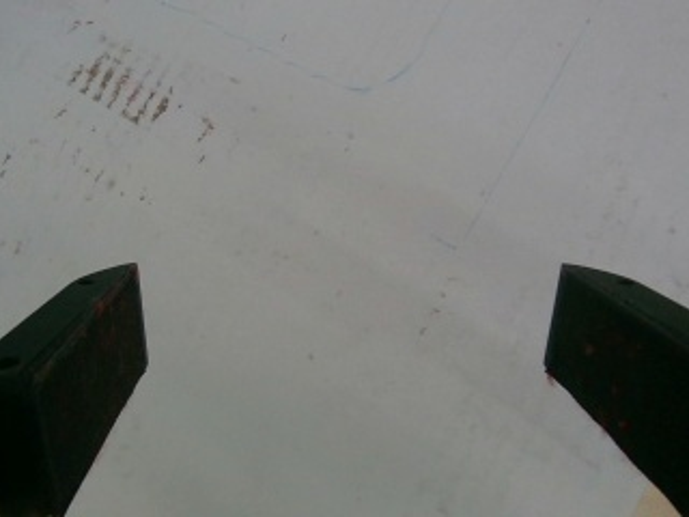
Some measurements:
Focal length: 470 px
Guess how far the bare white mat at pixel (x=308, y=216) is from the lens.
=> Around 10.9 inches.
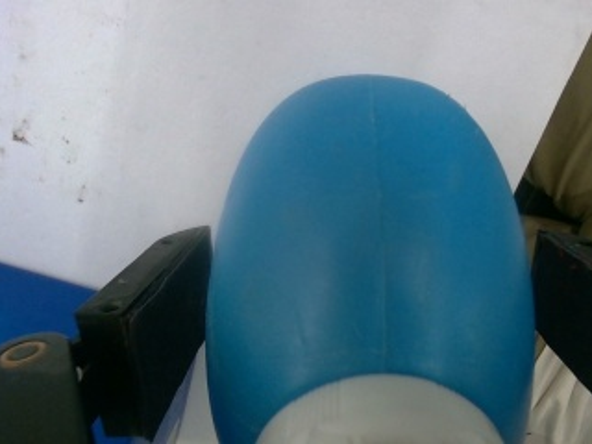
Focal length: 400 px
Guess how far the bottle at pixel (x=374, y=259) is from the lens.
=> Around 2.7 inches.
